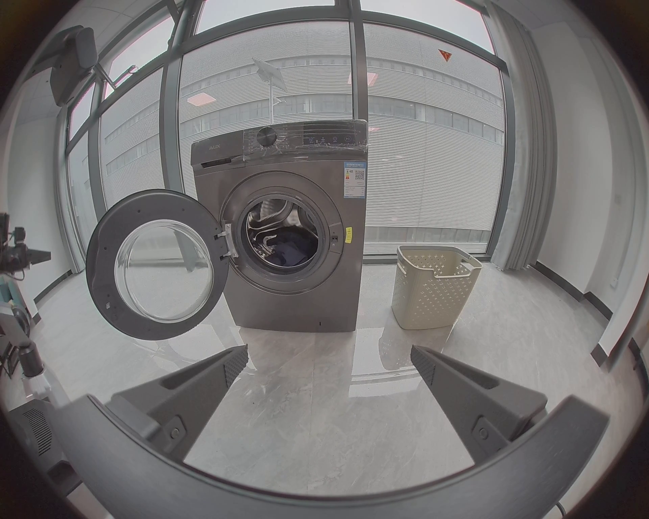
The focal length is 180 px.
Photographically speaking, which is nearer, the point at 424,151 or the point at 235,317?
the point at 235,317

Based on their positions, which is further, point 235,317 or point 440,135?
point 440,135

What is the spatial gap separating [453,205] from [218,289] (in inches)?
67.02

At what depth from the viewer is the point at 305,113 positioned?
0.985 metres

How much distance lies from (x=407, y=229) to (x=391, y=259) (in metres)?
0.277

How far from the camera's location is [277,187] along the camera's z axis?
1.699ft

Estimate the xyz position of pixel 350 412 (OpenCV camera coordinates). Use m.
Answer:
(0.084, 0.504, 0.459)

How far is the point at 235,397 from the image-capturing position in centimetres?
48.6

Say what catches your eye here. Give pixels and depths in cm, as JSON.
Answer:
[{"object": "cream laundry basket", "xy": [433, 286], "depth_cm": 64.5}, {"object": "grey washing machine", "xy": [284, 169], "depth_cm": 48.3}]

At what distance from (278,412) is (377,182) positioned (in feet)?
4.504

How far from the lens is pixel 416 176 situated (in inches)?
44.68

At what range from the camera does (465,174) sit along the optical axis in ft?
3.639

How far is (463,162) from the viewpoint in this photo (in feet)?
3.486

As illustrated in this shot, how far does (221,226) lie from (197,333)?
60.1 cm

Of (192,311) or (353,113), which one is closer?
(192,311)

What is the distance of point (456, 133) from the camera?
0.961 metres

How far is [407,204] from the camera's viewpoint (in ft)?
4.070

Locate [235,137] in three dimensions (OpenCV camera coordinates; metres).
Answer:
(-0.276, -0.374, 0.436)
